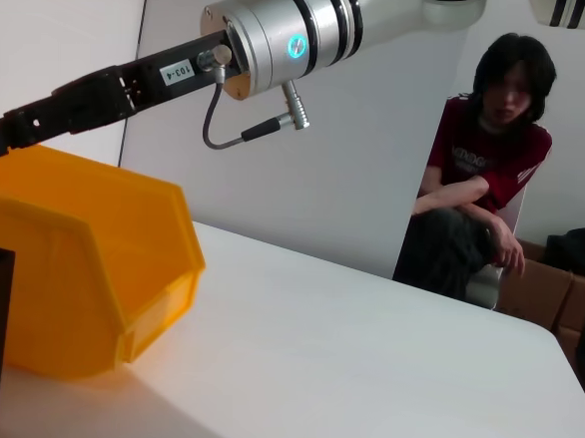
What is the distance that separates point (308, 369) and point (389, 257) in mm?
339

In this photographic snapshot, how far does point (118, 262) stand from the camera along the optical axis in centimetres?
50.2

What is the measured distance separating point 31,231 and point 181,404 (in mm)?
153

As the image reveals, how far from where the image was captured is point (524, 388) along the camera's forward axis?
0.568 meters

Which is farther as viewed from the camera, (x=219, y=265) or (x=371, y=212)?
(x=371, y=212)

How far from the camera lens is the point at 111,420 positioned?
386 mm

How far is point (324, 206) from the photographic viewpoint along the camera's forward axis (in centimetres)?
81.3

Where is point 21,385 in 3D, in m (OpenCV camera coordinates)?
(-0.177, 0.109, 0.399)

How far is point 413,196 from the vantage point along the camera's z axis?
78.9 centimetres

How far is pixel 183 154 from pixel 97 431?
0.510 m

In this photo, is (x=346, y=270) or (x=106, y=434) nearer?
(x=106, y=434)

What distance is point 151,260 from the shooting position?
496 mm

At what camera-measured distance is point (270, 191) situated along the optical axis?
0.822 metres

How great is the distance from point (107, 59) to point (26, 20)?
6.87 inches

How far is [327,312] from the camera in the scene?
628mm

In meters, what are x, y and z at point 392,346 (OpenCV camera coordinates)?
(0.096, 0.123, 0.585)

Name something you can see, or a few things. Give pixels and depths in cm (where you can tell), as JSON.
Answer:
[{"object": "seated person", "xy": [486, 160]}, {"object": "trash can", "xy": [88, 260], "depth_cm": 36.8}]

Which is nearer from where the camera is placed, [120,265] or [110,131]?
[120,265]
